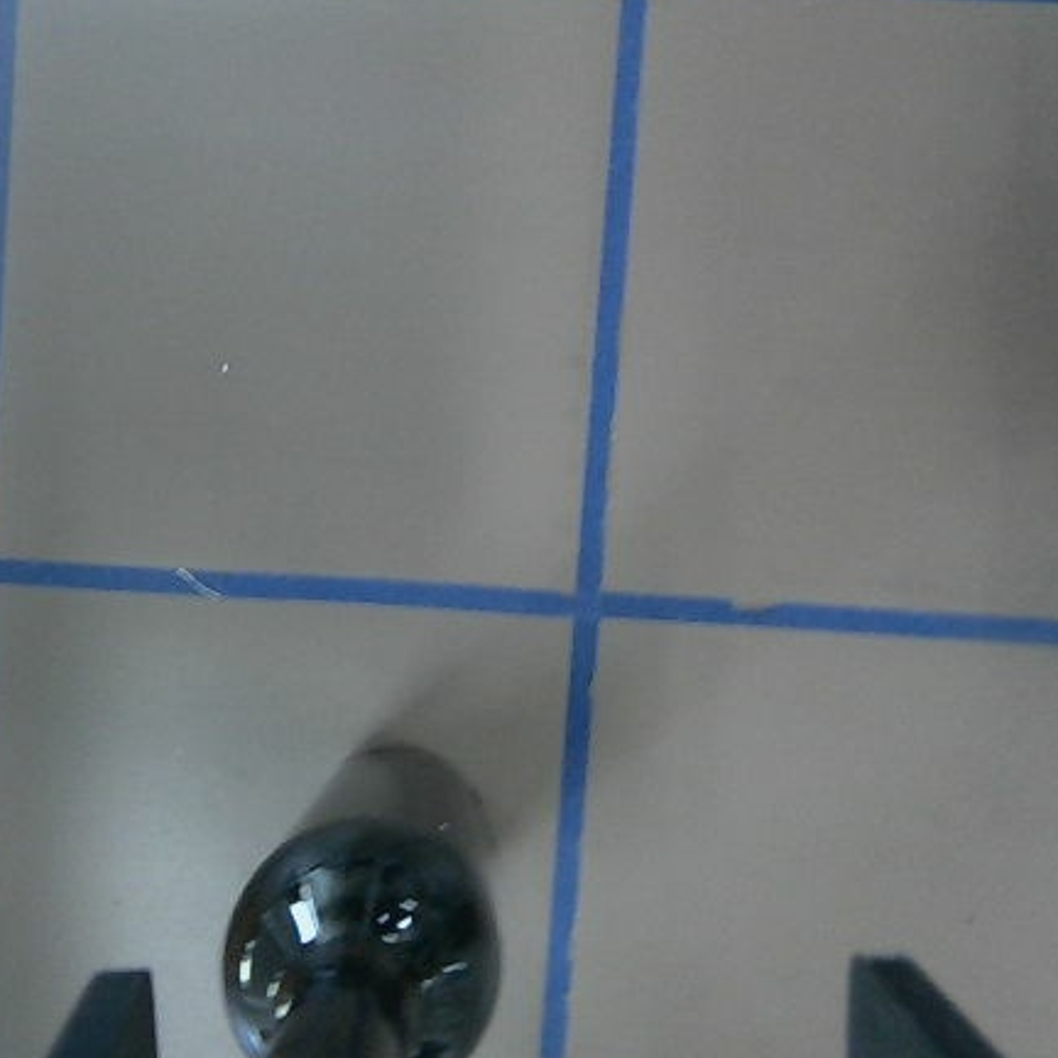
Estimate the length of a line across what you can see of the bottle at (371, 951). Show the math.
Actual size: about 7.0 cm
Edges: (224, 951), (498, 951)
Size in pixels = 498 - 224 = 274 px
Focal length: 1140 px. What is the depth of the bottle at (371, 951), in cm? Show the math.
Depth = focal length * actual size / size in pixels = 1140 * 7.0 / 274 = 29.1 cm
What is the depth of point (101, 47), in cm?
44.8
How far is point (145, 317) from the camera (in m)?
0.448
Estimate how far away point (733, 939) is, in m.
0.435
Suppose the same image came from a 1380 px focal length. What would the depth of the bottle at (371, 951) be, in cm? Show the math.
Depth = focal length * actual size / size in pixels = 1380 * 7.0 / 274 = 35.3 cm
